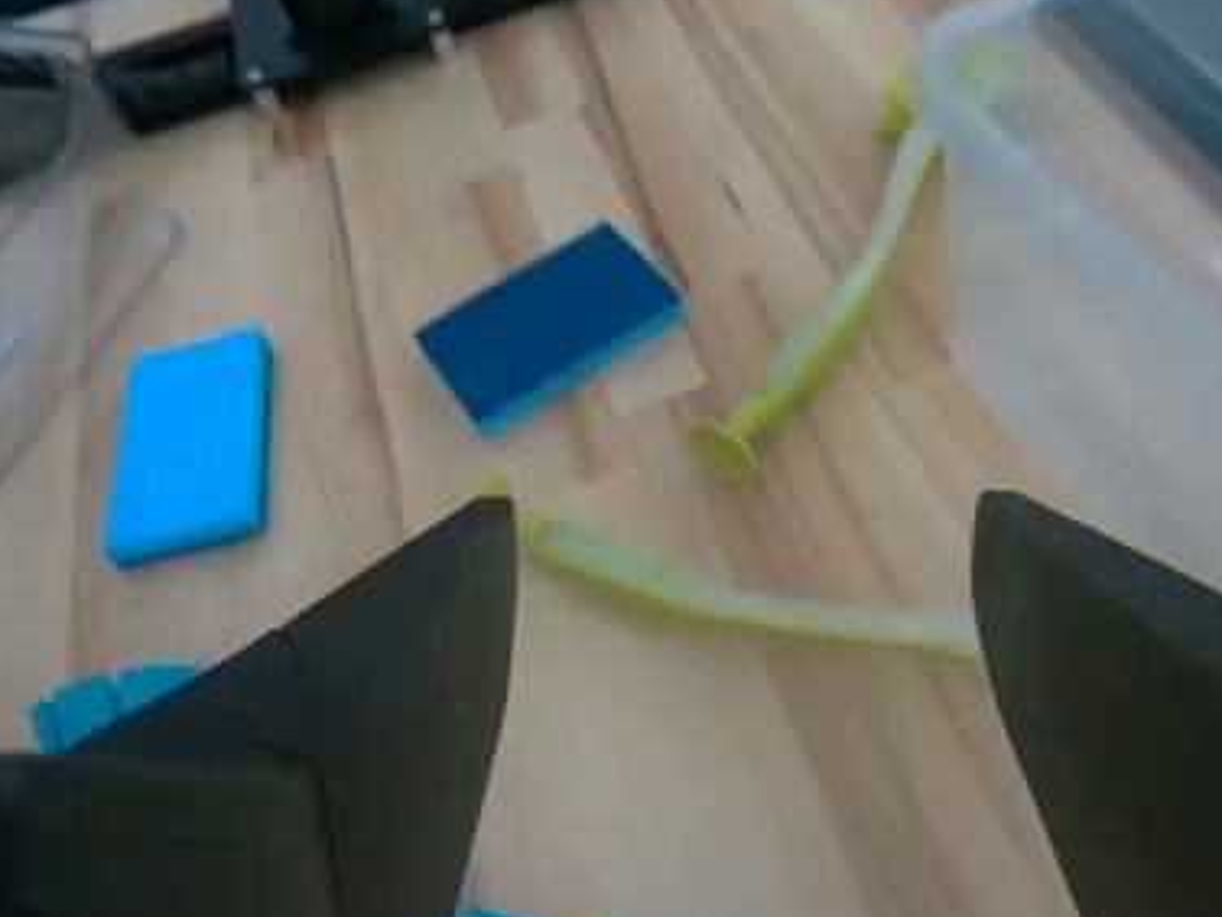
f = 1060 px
[request] What length does the dark blue rectangular sponge at (586, 300) have? A rough figure will do. Say it as you would aloud.
[reply] One hundred three millimetres
